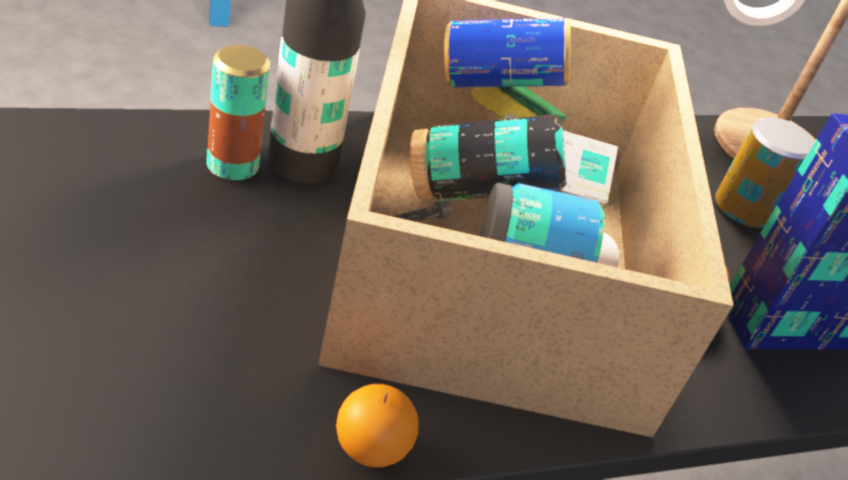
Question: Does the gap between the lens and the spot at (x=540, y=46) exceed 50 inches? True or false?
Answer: false

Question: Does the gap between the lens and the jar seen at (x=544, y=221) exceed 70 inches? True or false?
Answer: false

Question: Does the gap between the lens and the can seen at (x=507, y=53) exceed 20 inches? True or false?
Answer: true

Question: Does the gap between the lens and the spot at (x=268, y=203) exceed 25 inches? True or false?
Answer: true

